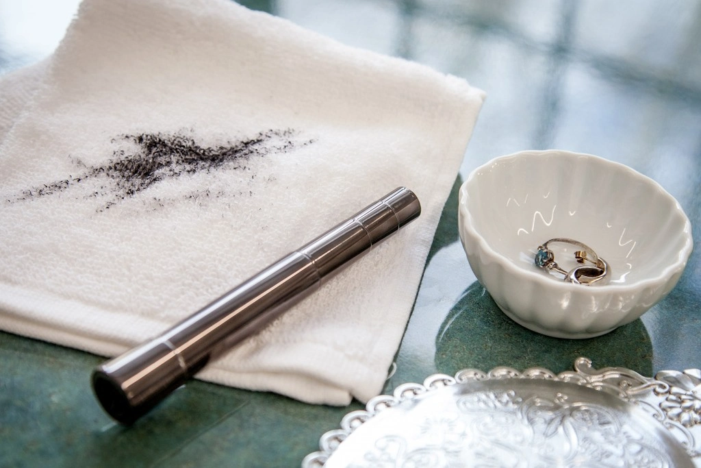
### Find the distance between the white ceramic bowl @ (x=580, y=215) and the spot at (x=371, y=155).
7.6 centimeters

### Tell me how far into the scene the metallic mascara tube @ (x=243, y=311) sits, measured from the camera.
30.5 centimeters

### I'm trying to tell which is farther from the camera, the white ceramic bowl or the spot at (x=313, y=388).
The white ceramic bowl

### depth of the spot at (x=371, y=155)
38.3 centimeters

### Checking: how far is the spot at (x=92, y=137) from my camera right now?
38.6 centimeters

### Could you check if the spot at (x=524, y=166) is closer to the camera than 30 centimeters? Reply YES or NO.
NO

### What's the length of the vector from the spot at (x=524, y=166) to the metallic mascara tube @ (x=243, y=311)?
11.5 centimeters

